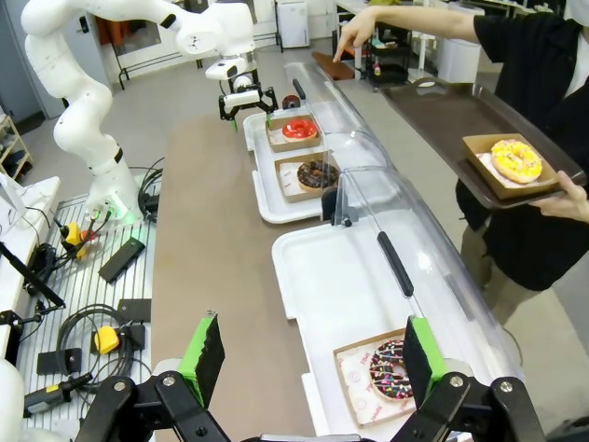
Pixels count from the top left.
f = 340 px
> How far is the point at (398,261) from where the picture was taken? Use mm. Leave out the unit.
393
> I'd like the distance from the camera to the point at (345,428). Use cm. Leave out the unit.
42.0
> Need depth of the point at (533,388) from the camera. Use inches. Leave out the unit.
44.7
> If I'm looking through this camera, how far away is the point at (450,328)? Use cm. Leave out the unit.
50.8
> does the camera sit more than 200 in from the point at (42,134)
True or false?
false
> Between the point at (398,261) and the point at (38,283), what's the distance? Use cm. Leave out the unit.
73.0
